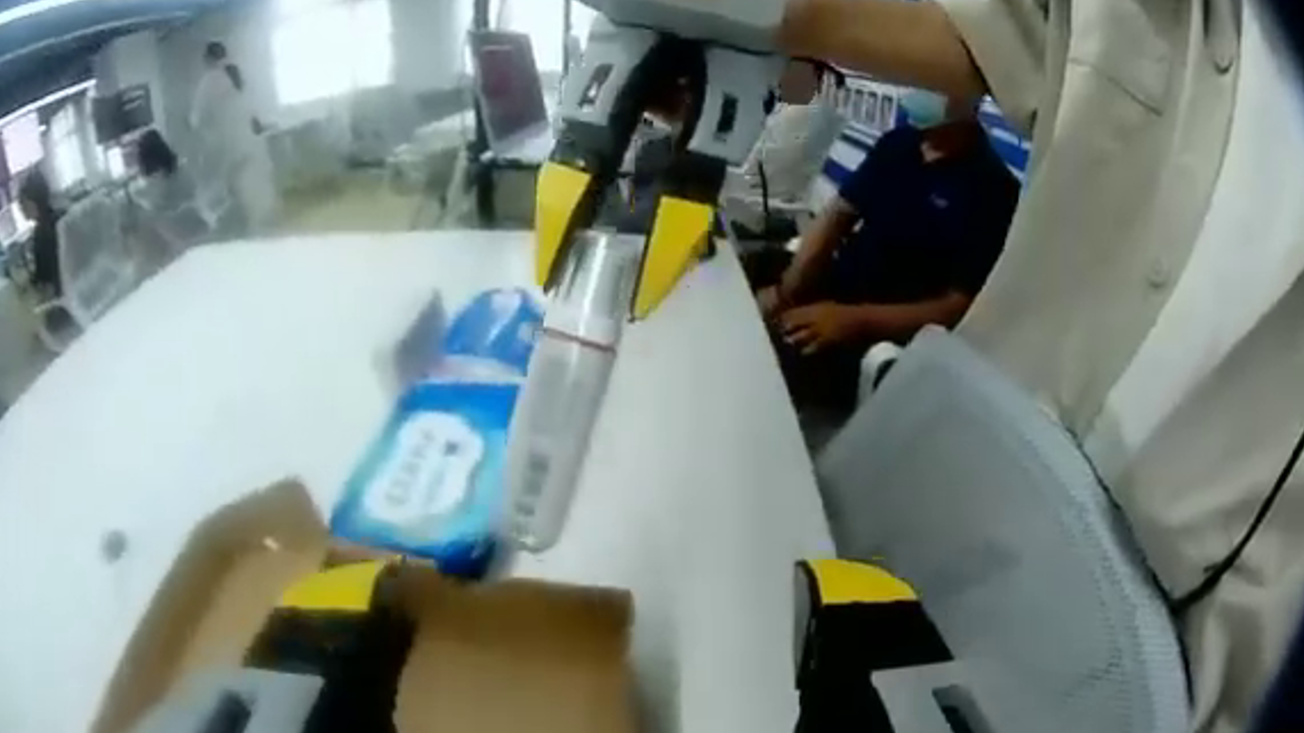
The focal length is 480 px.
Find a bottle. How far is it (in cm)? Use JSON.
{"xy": [572, 359], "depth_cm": 16.6}
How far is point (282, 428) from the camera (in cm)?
38.9
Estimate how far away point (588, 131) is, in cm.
18.0
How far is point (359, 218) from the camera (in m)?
3.101
